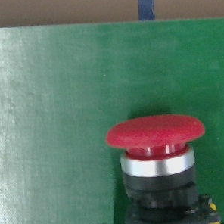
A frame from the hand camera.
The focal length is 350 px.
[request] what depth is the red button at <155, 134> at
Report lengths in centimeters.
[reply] Roughly 13.9 centimetres.
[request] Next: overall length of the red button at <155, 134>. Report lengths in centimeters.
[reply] Roughly 4.1 centimetres.
